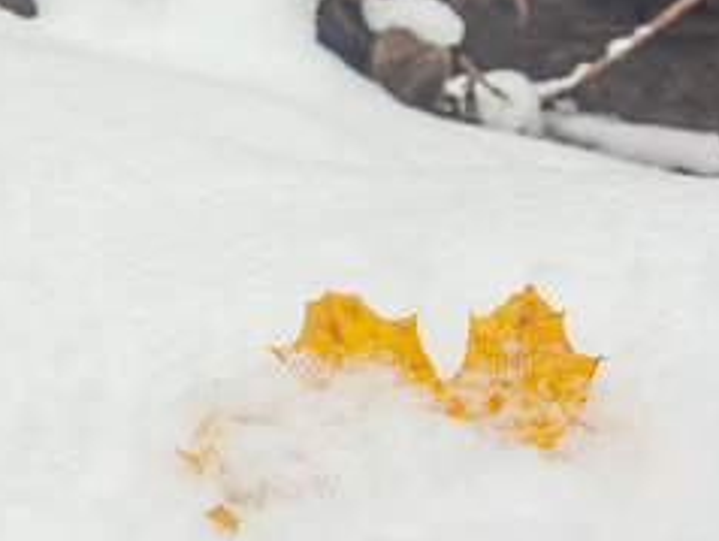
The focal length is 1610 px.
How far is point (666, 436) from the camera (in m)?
0.487
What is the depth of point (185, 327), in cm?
52.3
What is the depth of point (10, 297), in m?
0.541
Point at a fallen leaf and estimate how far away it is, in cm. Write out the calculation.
Position in the image: (481, 388)
Opposite edges: (179, 451), (599, 358)
Size in the image = sqrt((599 - 179)^2 + (451 - 358)^2) = 430 px
Actual size: about 13.1 cm
Distance from the camera = focal length * actual size / size in the image = 1610 * 13.1 / 430 = 49.0 cm
